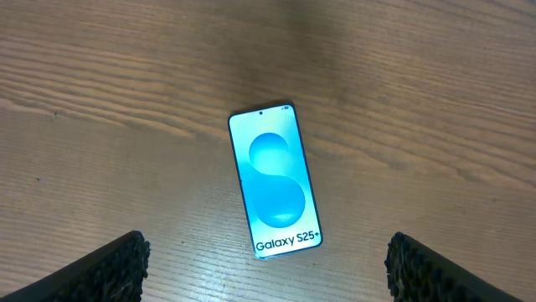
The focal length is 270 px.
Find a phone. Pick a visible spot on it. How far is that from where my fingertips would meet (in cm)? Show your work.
Where the fingertips would meet: at (267, 247), depth ≈ 9.5 cm
Phone: at (274, 179), depth ≈ 29.2 cm
Forward = object depth − fingertip depth = 29.2 − 9.5 = 19.7 cm
Right of the fingertips ≈ 0.5 cm
Down from the fingertips ≈ -0.3 cm
Total distance = √(forward² + right² + down²) = √(19.7² + 0.5² + (-0.3)²) = 19.7 cm
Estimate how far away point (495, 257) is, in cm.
30.4
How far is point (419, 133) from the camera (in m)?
0.31
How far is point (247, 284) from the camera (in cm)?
29.2
